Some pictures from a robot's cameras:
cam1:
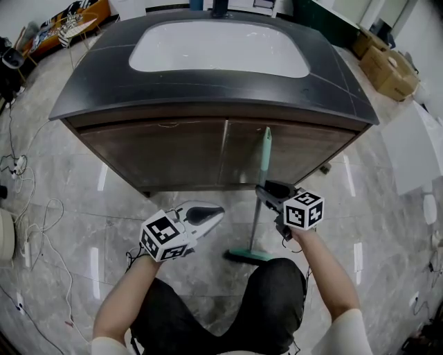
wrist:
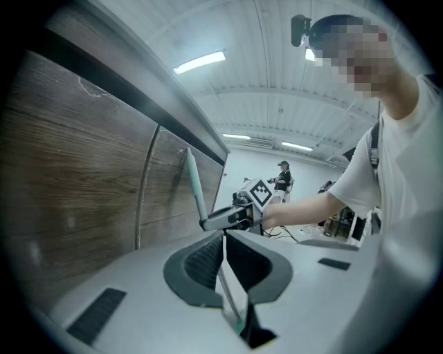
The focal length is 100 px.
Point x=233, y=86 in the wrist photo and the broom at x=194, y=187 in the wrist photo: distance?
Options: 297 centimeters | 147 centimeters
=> 297 centimeters
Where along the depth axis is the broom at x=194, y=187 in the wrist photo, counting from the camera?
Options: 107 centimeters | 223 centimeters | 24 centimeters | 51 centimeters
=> 24 centimeters
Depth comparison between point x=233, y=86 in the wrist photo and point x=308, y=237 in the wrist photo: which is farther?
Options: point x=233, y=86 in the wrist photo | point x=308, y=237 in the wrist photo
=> point x=233, y=86 in the wrist photo
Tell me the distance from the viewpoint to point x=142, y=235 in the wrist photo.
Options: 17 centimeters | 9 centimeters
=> 17 centimeters
